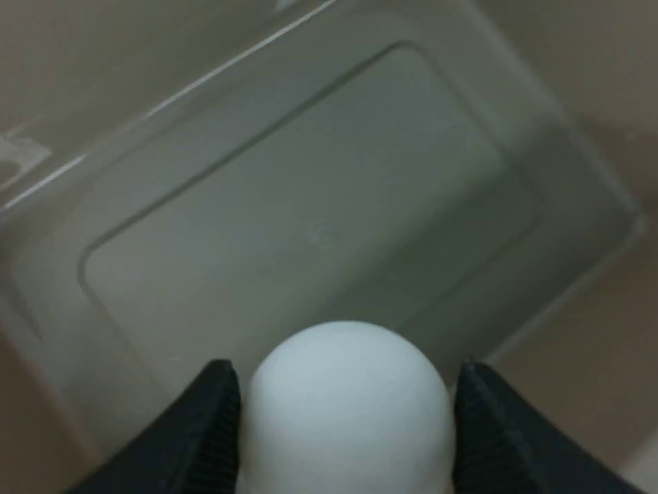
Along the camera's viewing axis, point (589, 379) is twenty-one centimetres out.
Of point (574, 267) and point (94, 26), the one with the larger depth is point (574, 267).
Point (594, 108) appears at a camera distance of twenty-seven centimetres.
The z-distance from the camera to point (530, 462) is eight centimetres.
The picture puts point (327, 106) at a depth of twenty-seven centimetres.
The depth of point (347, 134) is twenty-six centimetres.
